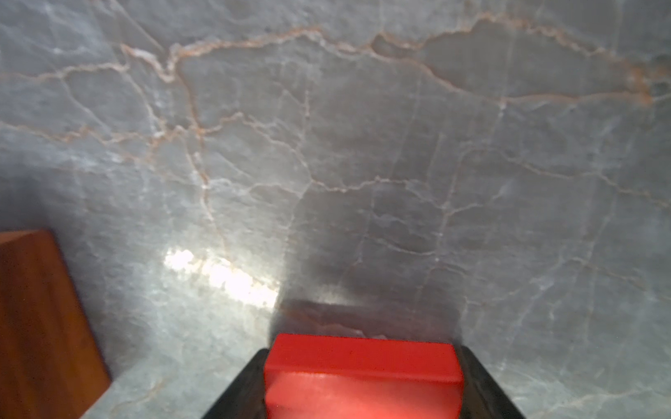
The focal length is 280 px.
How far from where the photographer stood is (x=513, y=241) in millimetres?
78

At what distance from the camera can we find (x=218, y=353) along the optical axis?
0.099m

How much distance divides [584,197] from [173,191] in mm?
117

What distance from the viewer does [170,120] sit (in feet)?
0.258

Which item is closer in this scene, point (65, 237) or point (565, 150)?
point (565, 150)

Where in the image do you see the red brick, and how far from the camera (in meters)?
[363,406], 0.081 meters

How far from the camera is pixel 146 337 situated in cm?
10.0

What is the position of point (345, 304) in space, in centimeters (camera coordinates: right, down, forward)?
(0.4, 2.9, 8.9)

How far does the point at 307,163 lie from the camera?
0.078 meters

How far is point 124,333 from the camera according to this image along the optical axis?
100 millimetres

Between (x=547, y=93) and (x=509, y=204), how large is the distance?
0.028 m

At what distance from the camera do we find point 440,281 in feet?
0.275

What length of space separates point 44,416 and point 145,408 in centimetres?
2.9

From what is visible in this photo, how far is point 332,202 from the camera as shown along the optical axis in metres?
0.080

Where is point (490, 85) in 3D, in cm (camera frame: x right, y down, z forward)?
(4.0, -2.9, 6.8)

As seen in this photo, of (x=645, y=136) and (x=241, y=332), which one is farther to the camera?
(x=241, y=332)

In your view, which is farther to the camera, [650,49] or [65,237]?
[65,237]

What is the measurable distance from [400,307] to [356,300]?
1.5 cm
